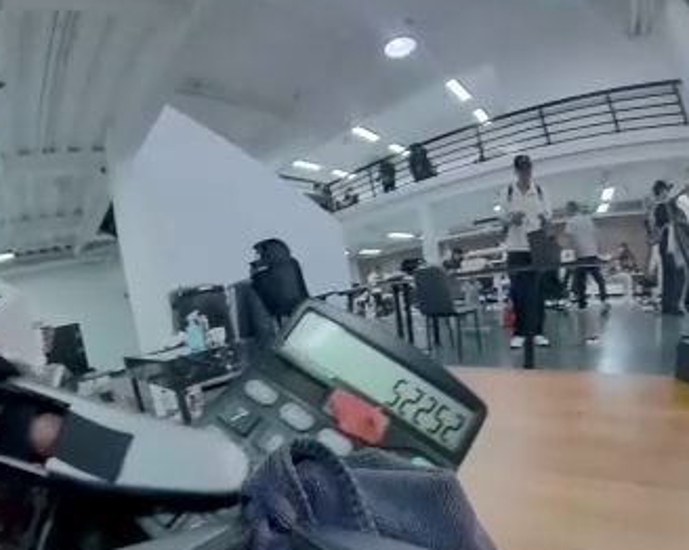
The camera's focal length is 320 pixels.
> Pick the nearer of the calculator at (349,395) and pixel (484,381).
The calculator at (349,395) is in front.
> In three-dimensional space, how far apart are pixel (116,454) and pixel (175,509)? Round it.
I get 3 centimeters.
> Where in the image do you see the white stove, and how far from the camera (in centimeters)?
I can't tell, because I don't see any white stove.
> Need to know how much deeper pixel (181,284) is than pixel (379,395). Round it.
by 277 centimeters
